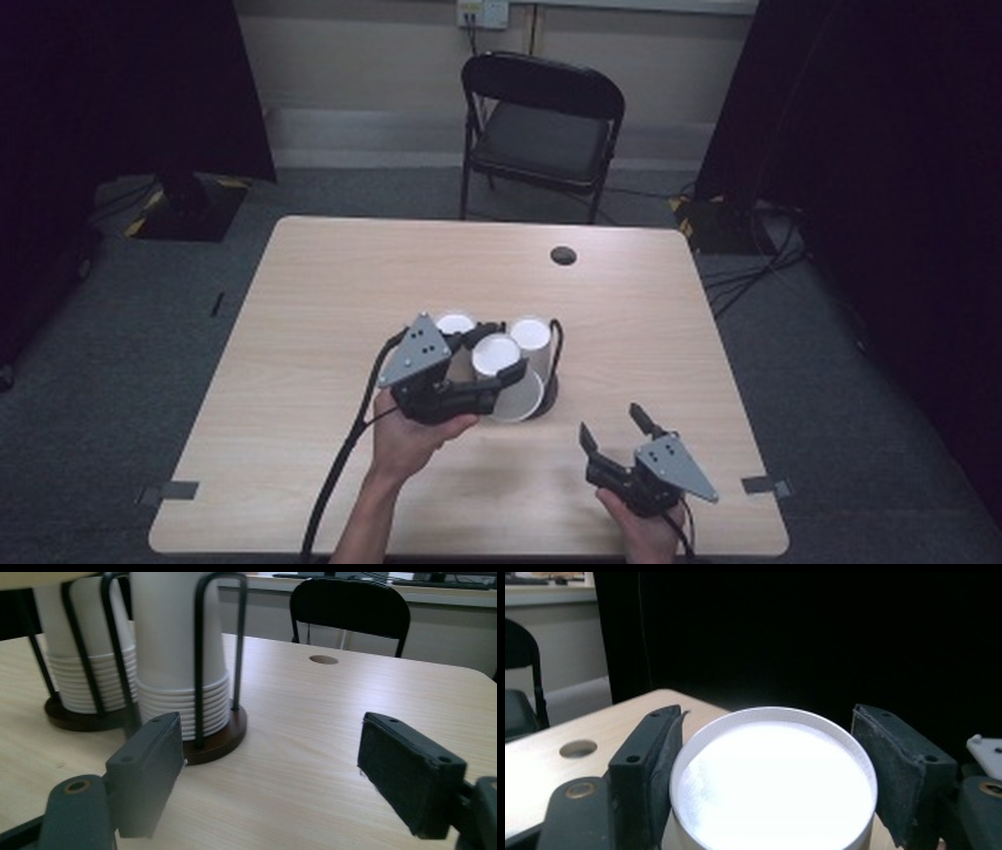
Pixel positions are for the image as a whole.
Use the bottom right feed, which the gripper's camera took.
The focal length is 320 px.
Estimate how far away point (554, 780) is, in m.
0.39
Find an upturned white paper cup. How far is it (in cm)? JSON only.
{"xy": [772, 789], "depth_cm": 8.2}
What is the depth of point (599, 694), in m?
1.66
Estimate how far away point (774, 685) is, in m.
1.19
